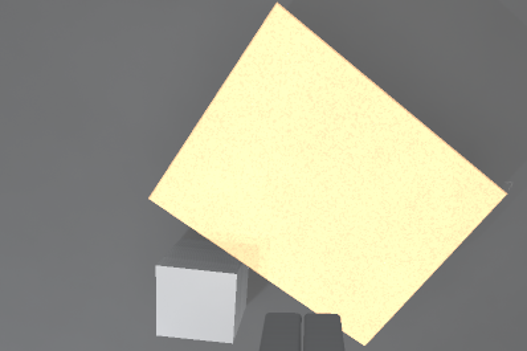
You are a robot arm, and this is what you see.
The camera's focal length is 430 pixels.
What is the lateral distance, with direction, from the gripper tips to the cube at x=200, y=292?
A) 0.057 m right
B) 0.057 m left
B
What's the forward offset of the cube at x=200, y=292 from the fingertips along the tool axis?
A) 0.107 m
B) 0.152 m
A
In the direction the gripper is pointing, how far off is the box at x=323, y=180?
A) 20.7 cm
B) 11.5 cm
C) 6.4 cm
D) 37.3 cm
B
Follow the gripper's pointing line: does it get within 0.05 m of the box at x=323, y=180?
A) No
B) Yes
B
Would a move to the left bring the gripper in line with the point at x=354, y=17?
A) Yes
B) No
B
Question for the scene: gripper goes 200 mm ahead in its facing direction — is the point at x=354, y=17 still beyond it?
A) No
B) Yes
A
